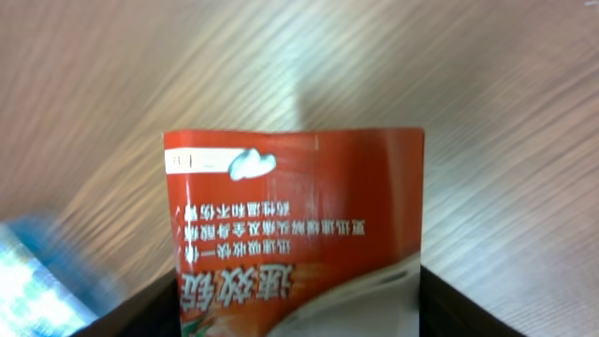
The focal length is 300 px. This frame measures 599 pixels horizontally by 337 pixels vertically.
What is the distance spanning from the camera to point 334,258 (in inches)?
2.84

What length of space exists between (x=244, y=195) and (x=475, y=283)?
0.686 feet

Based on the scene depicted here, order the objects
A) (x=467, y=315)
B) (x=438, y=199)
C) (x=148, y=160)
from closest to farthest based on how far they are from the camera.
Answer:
1. (x=467, y=315)
2. (x=438, y=199)
3. (x=148, y=160)

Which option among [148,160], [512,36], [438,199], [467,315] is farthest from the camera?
[148,160]

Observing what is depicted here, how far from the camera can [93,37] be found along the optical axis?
0.20 metres

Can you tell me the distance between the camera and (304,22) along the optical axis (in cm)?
17.6

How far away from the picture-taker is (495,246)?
0.20 m

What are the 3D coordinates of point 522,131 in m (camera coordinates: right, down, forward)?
(0.132, -0.021, 0.175)

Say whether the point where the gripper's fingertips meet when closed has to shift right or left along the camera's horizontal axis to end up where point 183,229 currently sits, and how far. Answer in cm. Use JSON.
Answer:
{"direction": "left", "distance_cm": 2.6}

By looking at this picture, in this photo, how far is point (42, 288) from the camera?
248mm

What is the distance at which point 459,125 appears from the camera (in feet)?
0.59

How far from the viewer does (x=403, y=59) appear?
0.568 ft

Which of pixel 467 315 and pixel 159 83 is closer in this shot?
pixel 467 315

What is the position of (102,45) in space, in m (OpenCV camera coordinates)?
(-0.129, -0.081, 0.199)

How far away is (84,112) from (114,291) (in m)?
0.16

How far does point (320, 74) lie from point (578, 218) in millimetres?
182

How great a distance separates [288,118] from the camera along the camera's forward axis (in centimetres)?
19.5

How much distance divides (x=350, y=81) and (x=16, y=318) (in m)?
0.32

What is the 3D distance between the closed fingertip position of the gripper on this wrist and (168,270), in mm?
195

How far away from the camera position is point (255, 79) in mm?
191

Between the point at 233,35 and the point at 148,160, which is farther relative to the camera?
the point at 148,160

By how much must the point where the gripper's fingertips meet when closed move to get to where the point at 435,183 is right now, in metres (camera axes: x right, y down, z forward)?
(0.089, -0.024, 0.098)

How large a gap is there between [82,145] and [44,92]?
0.04 meters

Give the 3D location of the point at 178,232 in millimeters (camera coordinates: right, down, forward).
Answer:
(-27, 15, 70)

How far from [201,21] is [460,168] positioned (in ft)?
0.60

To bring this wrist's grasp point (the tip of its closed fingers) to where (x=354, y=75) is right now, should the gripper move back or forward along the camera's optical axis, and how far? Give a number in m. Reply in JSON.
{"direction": "forward", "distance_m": 0.086}

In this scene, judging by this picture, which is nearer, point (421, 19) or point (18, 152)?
point (421, 19)
